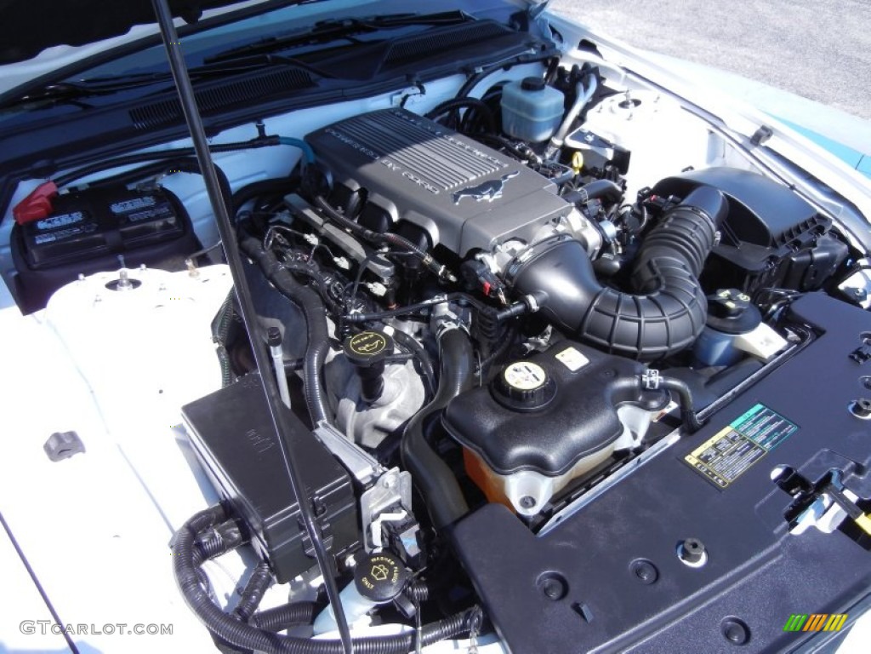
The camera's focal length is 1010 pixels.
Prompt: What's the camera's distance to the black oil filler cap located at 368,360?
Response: about 1.27m

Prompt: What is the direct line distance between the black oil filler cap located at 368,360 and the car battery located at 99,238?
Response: about 0.49m

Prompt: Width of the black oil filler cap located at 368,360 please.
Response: about 0.06m

